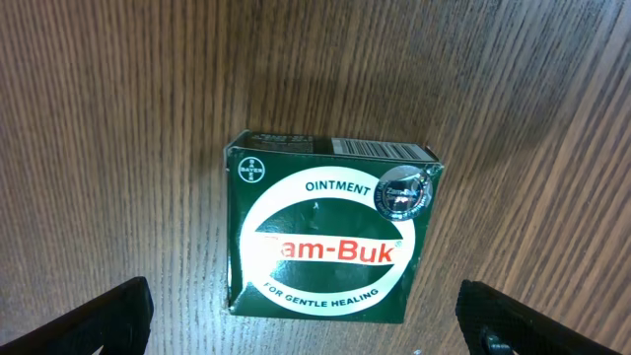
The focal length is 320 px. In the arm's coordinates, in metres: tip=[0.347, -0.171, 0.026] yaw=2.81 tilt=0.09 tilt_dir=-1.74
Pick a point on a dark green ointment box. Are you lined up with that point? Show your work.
Dark green ointment box: at (331, 195)
Spot straight below the gripper: (312, 270)
Gap right in the picture ~ 0.006 m
Gap up in the picture ~ 0.026 m
Picture right, in the arm's axes = (cos(yaw), sin(yaw)) = (cos(2.81), sin(2.81)) = (-0.946, 0.326)
Picture up, in the arm's axes = (-sin(yaw), cos(yaw)) = (-0.326, -0.946)
Move = gap right * picture right + gap up * picture up = 0.006 * (-0.946, 0.326) + 0.026 * (-0.326, -0.946) = (-0.014, -0.023) m
Goal = tip + move = (0.347, -0.171) + (-0.014, -0.023) = (0.333, -0.194) m
Distance to move = sqrt((-0.014)**2 + (-0.023)**2) = 0.027 m
Lined up (within 0.02 m)? 0.027 >= 0.02, so no
